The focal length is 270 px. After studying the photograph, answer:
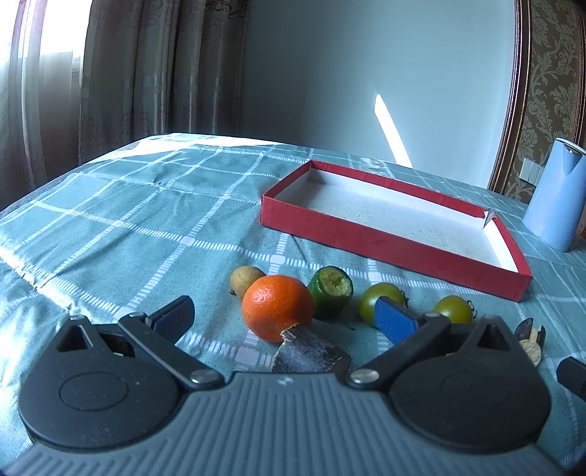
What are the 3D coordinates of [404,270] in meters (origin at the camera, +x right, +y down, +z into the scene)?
(0.119, 0.039, 0.253)

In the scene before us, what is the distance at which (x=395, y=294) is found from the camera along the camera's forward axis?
0.178 metres

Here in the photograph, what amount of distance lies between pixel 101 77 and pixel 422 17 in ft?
4.067

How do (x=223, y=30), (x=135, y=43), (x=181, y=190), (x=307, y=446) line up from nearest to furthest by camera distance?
(x=307, y=446) → (x=181, y=190) → (x=135, y=43) → (x=223, y=30)

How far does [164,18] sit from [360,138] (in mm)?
928

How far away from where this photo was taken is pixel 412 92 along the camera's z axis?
0.942 metres

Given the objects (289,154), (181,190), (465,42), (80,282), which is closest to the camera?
(80,282)

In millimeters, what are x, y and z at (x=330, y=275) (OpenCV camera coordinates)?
(32, 31, 192)

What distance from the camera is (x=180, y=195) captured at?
1.088ft

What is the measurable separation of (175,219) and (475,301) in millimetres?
326

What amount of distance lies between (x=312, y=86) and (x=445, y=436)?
127.9 cm

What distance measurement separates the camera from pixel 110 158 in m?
0.456

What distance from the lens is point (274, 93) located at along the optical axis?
3.883ft

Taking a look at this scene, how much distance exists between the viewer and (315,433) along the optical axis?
0.042 m

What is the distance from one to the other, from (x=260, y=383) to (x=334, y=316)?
0.460ft

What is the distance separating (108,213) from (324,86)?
109.3 centimetres

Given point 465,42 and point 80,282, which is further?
point 465,42

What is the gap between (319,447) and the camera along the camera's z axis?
39 mm

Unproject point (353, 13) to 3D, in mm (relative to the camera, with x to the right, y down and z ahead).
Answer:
(296, -953, 882)

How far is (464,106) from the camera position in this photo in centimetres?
86.0

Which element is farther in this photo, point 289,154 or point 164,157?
point 289,154

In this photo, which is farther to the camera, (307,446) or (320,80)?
(320,80)

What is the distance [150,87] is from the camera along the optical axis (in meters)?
0.730
